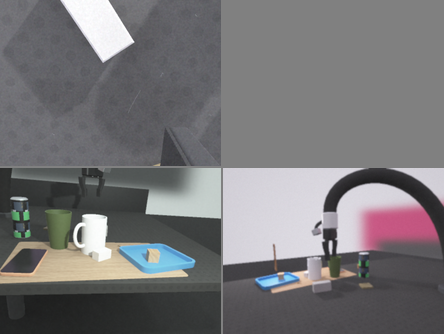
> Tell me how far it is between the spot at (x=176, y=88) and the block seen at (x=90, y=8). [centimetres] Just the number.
11.9
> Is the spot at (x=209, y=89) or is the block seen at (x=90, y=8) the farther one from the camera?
spot at (x=209, y=89)
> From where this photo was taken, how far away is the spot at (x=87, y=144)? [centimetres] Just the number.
26.8
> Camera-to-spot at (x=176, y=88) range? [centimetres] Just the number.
25.5
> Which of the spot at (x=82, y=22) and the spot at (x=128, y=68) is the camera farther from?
spot at (x=128, y=68)
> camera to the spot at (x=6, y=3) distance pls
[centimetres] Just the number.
22.1
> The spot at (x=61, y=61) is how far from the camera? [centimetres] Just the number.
23.9
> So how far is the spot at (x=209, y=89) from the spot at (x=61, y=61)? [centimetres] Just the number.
14.5
